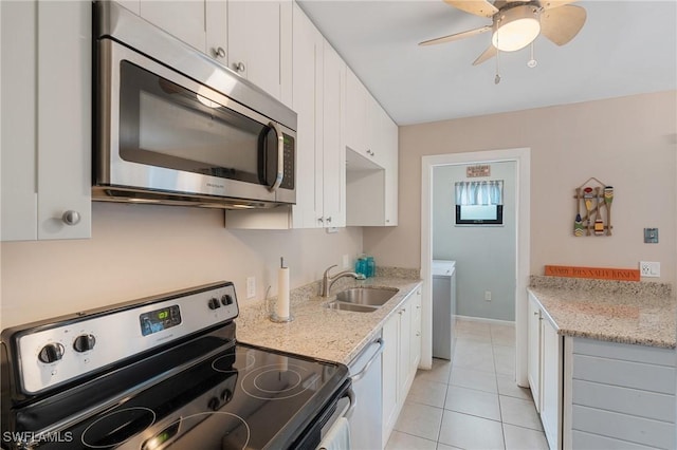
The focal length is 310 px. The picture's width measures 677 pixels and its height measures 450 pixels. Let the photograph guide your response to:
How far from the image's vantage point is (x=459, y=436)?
2.07m

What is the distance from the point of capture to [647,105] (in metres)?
2.36

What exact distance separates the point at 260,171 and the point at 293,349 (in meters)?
0.72

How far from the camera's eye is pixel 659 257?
2.33 meters

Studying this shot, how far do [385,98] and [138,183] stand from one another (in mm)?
2154

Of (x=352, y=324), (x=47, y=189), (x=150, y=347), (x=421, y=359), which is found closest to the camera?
(x=47, y=189)

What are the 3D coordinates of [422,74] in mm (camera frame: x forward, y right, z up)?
(2078, 562, 1006)

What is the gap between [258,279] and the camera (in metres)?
1.66

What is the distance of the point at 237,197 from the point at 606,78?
260cm

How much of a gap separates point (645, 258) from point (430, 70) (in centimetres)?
217

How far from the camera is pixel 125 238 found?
1041 mm

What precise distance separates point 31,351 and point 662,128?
3.68 meters

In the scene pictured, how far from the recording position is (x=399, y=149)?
10.4 feet

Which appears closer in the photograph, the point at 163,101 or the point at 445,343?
the point at 163,101

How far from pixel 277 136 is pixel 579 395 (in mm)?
1980

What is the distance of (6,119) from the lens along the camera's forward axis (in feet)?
1.76

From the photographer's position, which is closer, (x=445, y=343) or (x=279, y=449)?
(x=279, y=449)

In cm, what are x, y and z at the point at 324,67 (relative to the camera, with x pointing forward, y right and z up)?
(166, -8, 84)

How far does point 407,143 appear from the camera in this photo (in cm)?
313

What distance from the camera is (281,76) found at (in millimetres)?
1304

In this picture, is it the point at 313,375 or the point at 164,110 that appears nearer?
the point at 164,110

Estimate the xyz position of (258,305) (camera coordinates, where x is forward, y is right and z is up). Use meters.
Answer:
(1.59, -0.41, -0.41)

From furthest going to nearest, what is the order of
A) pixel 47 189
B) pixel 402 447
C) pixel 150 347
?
1. pixel 402 447
2. pixel 150 347
3. pixel 47 189
